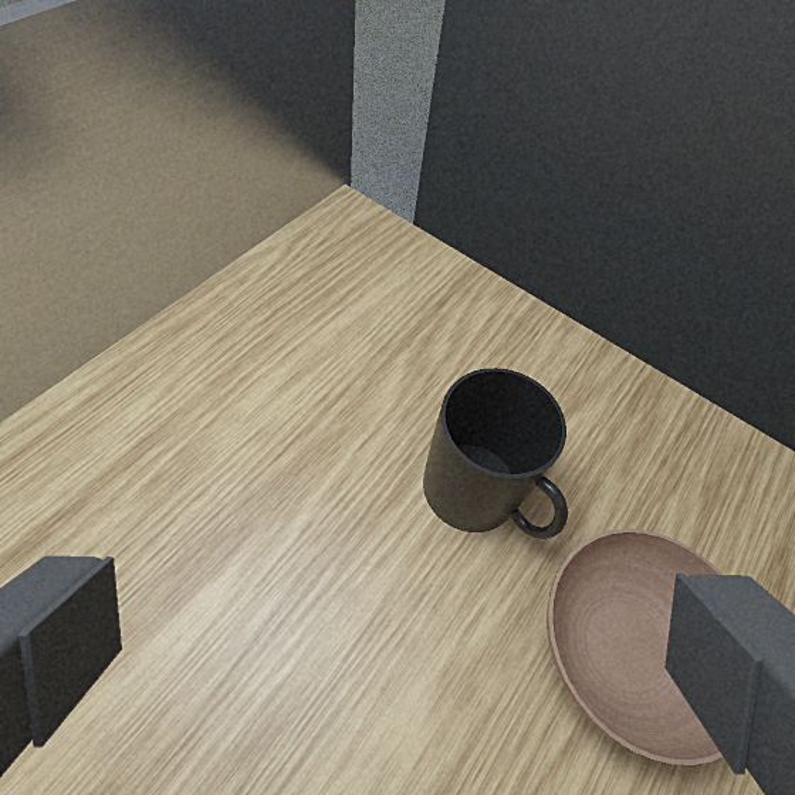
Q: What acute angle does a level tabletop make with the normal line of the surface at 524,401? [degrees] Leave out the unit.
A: 0
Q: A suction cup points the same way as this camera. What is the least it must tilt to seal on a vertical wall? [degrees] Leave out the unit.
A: 57
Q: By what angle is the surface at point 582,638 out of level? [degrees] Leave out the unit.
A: 7
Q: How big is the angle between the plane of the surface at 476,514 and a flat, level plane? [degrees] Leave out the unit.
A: 88
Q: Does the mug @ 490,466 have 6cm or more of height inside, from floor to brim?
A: yes
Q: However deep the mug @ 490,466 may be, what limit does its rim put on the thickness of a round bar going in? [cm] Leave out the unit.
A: 9
